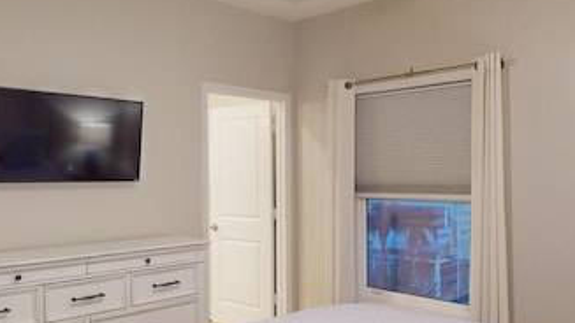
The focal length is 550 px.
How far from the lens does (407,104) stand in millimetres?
3882

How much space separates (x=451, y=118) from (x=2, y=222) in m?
2.78

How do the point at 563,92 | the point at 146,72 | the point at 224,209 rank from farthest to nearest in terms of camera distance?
the point at 224,209 → the point at 146,72 → the point at 563,92

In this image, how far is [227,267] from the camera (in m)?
4.97

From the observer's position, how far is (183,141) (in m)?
3.86

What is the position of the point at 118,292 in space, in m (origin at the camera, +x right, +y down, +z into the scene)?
(-0.92, 0.72, 2.99)

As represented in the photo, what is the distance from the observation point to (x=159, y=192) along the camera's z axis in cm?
373

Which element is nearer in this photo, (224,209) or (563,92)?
(563,92)

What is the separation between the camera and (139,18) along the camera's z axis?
12.1ft

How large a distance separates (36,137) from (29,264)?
78cm

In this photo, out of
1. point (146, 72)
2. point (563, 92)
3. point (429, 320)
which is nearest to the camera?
point (429, 320)

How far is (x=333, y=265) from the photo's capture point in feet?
13.6

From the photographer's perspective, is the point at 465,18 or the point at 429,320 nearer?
the point at 429,320

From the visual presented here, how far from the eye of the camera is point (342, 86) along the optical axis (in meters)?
4.18

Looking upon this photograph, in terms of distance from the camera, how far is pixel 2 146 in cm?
300

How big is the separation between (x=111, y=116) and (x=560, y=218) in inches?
107

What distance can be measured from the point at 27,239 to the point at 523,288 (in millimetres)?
2902

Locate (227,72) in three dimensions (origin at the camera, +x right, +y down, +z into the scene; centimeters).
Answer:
(-44, -65, 415)

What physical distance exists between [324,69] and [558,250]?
220 cm

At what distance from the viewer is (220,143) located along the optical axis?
5.09m

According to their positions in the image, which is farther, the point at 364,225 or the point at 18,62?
the point at 364,225

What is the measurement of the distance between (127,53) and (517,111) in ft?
8.04

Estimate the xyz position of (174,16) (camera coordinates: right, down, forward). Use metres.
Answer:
(-0.76, -0.98, 3.86)
